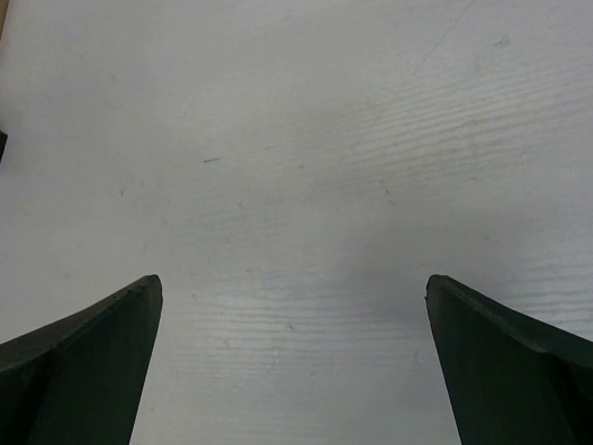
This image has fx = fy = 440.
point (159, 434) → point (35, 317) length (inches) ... 4.4
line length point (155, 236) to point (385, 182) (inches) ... 5.2
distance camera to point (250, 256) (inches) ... 9.1
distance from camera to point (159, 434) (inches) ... 10.2
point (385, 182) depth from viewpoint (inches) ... 8.1
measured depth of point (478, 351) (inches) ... 4.2
